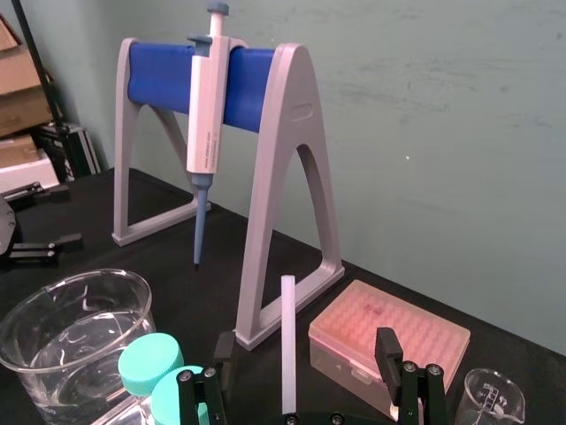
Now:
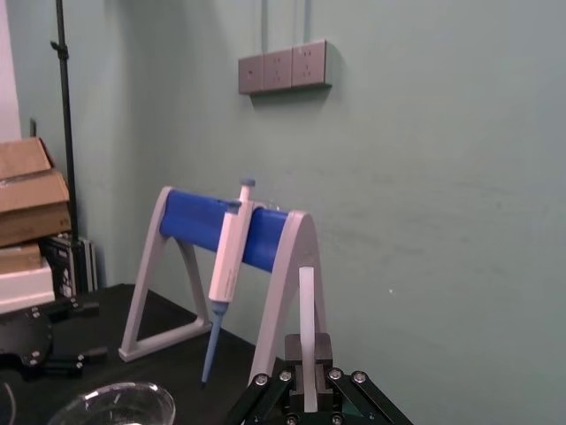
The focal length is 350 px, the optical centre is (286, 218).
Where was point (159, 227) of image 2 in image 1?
[127, 93]
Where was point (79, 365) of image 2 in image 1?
[50, 253]
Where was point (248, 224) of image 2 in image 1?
[226, 70]
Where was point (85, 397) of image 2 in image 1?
[49, 289]
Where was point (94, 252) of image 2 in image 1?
[90, 140]
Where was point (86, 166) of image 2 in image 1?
[57, 40]
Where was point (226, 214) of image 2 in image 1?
[194, 57]
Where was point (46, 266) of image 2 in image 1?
[45, 157]
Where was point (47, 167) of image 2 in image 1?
[13, 45]
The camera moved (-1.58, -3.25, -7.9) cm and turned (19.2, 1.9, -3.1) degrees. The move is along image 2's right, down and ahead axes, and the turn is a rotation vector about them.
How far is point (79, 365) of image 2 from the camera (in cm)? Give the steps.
In image 1: (50, 253)
Lens distortion: small
Without the rotation = (50, 253) rotated by (-19.2, -1.9, 3.1) degrees = (5, 368)
Disparity in x = 5 - 79 = -74 px
Pixels from centre = 5 - 286 = -281 px
Depth = (focal length * move right - pixels from centre * move ahead) / disparity = (350 * (-1.58) - (-281) * (-7.9)) / (-74) = (-553 - 2219.9) / (-74) = -2772.9 / (-74) = 37.5 cm
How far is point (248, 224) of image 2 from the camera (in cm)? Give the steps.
In image 1: (226, 70)
Lens distortion: small
Without the rotation = (226, 70) rotated by (-19.2, -1.9, 3.1) degrees = (224, 192)
Disparity in y = 192 - 224 = -32 px
Pixels from centre = 192 - 218 = -26 px
Depth = (focal length * move down - pixels from centre * move ahead) / disparity = (350 * (-3.25) - (-26) * (-7.9)) / (-32) = (-1137.5 - 205.4) / (-32) = -1342.9 / (-32) = 42.0 cm
